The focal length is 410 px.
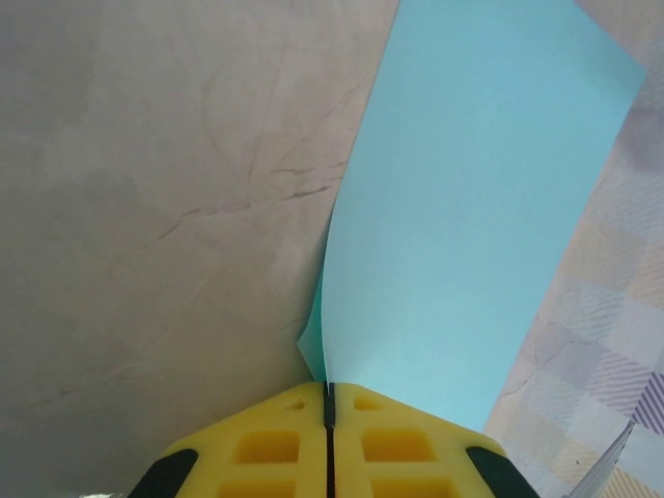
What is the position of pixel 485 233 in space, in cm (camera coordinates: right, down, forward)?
(4.7, -0.5, 12.1)

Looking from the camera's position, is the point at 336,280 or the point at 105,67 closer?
the point at 105,67

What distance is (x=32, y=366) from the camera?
0.056m

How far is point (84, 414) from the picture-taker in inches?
2.48

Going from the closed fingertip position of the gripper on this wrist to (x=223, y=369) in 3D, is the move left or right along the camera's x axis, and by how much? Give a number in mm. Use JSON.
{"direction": "left", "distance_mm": 20}

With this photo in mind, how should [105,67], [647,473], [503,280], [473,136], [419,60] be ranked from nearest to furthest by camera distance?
[105,67]
[419,60]
[473,136]
[503,280]
[647,473]

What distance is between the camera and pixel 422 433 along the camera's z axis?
0.067 m

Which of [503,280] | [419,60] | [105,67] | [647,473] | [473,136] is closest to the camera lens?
[105,67]

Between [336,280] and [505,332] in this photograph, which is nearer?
[336,280]

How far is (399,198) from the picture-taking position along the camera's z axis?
0.301 feet

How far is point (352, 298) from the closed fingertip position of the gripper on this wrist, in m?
0.025

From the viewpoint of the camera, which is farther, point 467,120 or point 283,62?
point 467,120

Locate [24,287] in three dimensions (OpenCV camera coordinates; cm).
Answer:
(-3.9, 0.5, 5.2)

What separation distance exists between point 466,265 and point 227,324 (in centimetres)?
7.6

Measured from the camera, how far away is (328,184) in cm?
7.7

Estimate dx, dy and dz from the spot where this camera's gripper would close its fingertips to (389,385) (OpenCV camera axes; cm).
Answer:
(1.8, 0.4, 2.5)

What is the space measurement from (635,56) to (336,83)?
0.139m

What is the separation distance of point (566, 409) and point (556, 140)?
22.7 cm

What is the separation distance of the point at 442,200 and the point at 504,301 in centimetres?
6.6

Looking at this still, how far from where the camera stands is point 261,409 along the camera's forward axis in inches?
2.97

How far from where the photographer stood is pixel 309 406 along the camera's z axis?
0.077m

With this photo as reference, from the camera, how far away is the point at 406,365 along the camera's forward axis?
0.391 feet

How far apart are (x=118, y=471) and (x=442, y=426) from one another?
5.7 centimetres

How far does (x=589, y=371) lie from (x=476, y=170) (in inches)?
9.88

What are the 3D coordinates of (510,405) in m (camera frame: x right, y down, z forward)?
(0.090, 0.075, 0.196)

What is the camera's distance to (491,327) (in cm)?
14.8

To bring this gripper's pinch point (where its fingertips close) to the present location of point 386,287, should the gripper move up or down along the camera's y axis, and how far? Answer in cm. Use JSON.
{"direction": "up", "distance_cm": 2.6}
